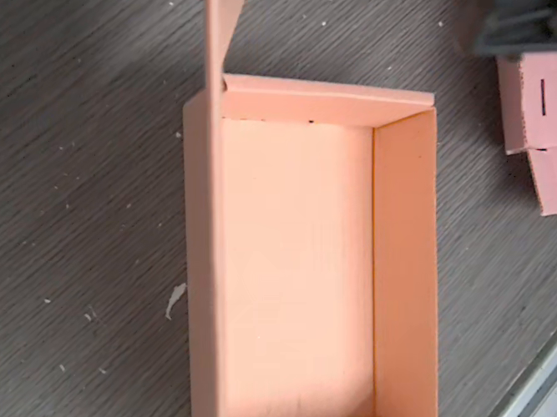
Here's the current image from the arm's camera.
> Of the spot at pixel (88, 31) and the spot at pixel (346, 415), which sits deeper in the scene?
The spot at pixel (346, 415).
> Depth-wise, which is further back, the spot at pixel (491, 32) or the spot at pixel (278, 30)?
The spot at pixel (278, 30).
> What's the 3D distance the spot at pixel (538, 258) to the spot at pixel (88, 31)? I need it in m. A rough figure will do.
0.28 m.
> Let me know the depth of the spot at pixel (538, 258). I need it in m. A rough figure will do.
0.36 m.
